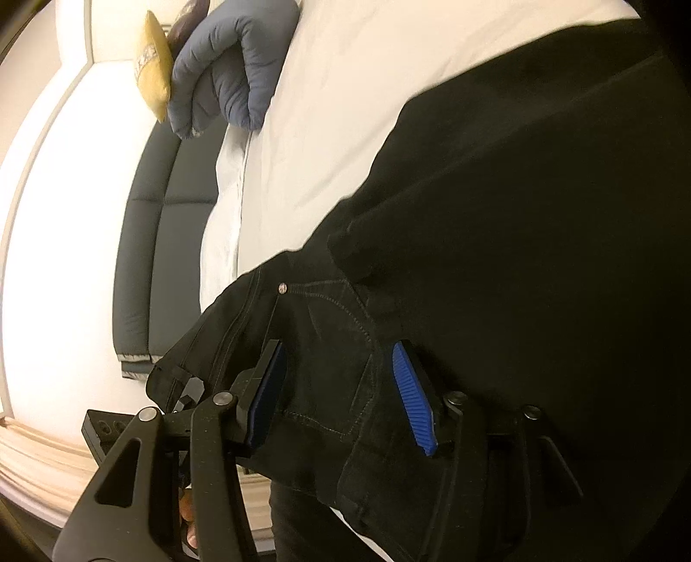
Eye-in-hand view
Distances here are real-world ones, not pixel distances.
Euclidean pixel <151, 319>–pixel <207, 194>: 0.9m.
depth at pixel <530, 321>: 0.1m.
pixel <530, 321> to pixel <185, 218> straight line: 1.8m.
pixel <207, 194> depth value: 1.5m.
